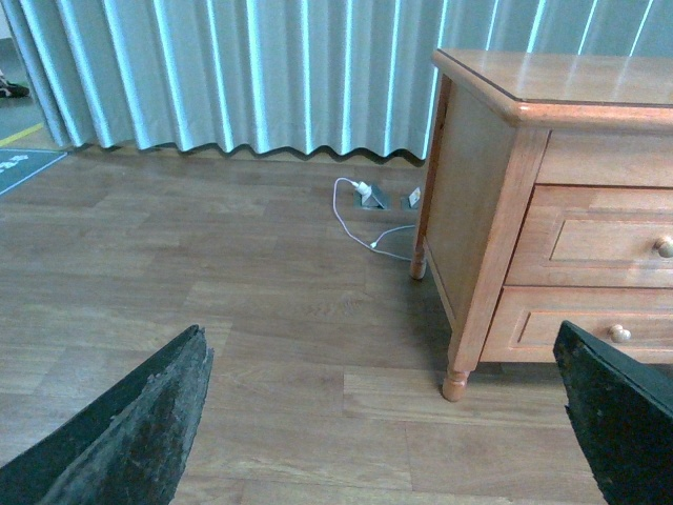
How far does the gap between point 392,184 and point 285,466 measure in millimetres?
1119

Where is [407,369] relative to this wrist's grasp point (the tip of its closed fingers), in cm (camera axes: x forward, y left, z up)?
(69.7, -12.7, -19.0)

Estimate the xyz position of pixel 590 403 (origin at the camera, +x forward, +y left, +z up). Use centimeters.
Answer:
(8.6, -5.2, -3.0)

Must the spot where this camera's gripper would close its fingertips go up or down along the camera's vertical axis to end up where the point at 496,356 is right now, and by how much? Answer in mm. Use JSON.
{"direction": "down", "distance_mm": 130}

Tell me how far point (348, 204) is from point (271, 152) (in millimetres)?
553

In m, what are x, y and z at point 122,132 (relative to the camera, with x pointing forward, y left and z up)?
(1.687, 0.866, 0.513)

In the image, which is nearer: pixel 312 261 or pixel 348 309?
pixel 348 309

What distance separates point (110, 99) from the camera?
5.264 ft

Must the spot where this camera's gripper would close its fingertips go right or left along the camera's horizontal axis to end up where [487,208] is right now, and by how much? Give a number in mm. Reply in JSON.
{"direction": "right", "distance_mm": 181}

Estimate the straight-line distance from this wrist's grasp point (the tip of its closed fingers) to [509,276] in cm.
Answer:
50.6

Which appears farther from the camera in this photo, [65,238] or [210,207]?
[210,207]

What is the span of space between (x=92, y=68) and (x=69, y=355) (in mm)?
1201

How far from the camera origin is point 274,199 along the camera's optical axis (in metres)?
1.415

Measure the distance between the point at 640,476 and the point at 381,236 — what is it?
45.60 inches

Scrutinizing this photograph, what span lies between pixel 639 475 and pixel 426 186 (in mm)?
840

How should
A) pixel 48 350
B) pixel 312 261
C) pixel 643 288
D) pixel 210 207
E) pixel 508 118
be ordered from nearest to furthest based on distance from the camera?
pixel 508 118
pixel 643 288
pixel 48 350
pixel 312 261
pixel 210 207

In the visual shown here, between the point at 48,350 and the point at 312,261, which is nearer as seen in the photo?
the point at 48,350

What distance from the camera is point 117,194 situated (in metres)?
1.429

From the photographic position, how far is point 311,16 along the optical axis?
1.411 meters

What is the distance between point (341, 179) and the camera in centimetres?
156.3

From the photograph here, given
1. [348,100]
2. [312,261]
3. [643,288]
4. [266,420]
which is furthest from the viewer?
[348,100]

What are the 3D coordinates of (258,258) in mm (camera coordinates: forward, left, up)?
(1113, 207, 1)

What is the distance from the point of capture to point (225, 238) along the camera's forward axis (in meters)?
1.193

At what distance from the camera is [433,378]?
0.782 metres

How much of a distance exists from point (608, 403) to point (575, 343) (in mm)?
15

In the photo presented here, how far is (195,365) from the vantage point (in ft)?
0.302

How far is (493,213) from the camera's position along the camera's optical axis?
1.659 ft
